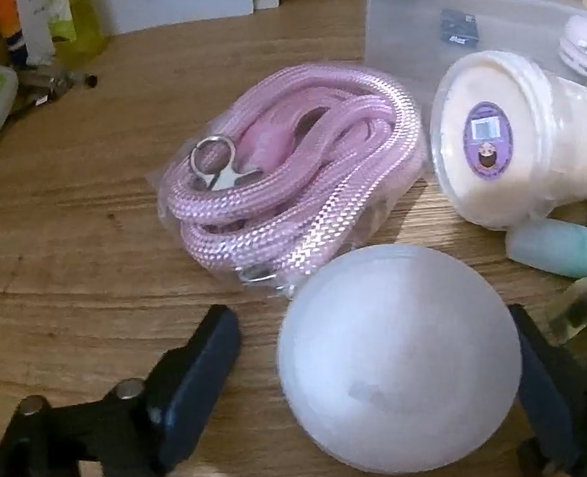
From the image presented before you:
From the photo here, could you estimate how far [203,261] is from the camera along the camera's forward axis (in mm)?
123

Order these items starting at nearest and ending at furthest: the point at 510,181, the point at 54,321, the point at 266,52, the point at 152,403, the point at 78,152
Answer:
the point at 152,403, the point at 510,181, the point at 54,321, the point at 78,152, the point at 266,52

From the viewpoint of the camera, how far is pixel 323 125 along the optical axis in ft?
0.513

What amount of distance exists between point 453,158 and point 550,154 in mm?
48

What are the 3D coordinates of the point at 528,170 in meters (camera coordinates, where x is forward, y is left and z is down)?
(0.102, -0.072, -0.020)

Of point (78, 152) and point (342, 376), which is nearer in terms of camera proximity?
point (342, 376)

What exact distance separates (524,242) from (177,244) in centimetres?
13.4

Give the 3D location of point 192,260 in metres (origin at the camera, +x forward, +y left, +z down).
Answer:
(0.145, 0.039, 0.009)

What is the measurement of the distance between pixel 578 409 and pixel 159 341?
0.411ft

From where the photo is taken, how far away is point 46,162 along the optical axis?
18.5cm

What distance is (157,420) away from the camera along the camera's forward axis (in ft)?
0.236

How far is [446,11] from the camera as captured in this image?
5.51 inches

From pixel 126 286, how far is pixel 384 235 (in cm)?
10.3

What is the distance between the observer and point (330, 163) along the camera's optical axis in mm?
143

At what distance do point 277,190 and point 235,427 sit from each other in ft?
0.259

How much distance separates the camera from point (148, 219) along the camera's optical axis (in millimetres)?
158

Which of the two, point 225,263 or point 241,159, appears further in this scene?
point 241,159

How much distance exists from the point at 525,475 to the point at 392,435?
55 millimetres

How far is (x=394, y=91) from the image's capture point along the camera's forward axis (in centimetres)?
15.7

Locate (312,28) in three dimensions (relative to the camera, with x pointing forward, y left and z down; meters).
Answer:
(0.247, -0.009, -0.149)

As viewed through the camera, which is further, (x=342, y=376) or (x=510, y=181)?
(x=510, y=181)

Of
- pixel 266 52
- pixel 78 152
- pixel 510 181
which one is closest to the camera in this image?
pixel 510 181

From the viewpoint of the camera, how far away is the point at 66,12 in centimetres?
21.0
